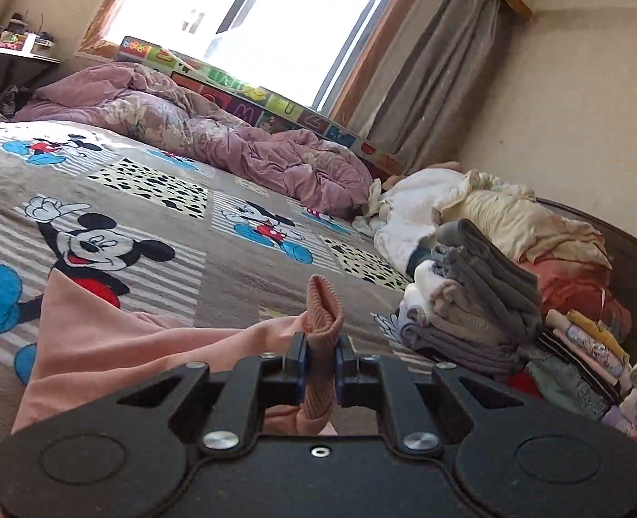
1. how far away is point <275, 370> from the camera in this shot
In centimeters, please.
10.0 cm.
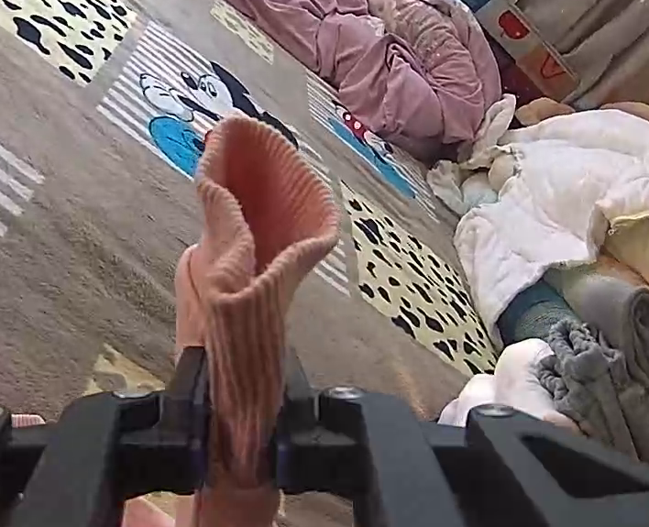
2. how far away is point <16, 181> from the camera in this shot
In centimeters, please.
39.9 cm.
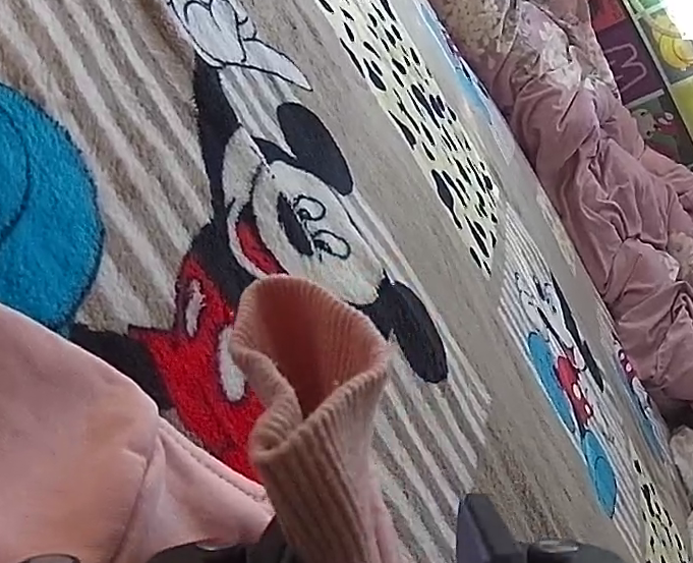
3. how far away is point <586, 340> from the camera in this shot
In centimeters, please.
93.4 cm.
